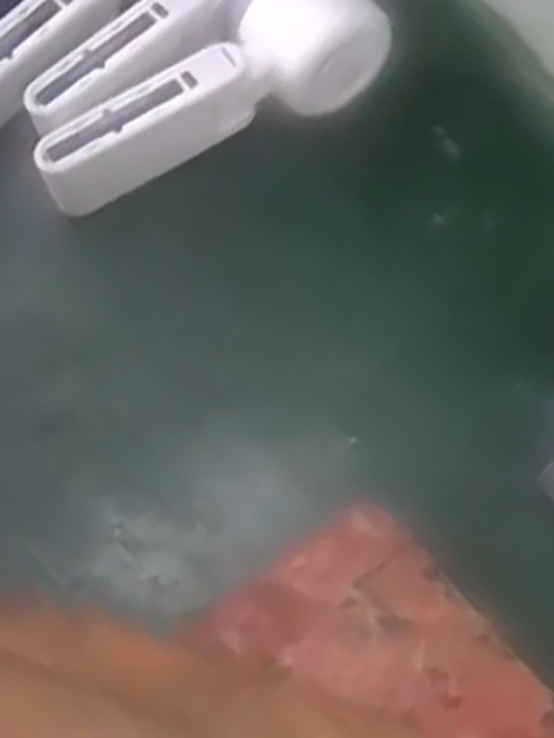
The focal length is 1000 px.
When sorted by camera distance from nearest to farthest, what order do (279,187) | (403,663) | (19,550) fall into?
(403,663), (19,550), (279,187)

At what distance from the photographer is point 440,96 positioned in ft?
1.509

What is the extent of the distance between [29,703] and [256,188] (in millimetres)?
258

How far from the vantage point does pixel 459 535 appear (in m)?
0.386

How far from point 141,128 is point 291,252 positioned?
84 mm

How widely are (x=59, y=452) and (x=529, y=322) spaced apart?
0.202 m

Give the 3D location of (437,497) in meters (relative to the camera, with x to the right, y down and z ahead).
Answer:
(0.061, 0.049, 0.396)

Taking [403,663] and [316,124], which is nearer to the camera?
[403,663]

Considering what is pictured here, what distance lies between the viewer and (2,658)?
0.239 m

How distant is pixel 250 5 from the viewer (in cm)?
44.0

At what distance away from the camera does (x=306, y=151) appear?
17.39 inches

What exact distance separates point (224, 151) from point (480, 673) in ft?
0.799

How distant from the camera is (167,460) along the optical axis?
40.4cm

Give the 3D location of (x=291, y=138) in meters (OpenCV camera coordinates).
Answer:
(0.006, -0.101, 0.440)

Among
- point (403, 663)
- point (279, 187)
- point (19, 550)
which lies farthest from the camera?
point (279, 187)

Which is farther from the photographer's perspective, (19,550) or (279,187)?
(279,187)

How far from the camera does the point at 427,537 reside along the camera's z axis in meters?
0.390

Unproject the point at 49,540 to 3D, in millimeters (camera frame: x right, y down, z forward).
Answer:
(-90, 68, 391)

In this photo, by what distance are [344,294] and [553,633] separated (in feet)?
0.505

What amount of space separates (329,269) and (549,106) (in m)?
0.130

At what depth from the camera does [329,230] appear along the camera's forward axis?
435 mm

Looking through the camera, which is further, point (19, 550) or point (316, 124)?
point (316, 124)

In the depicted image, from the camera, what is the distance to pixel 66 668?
24.0 centimetres
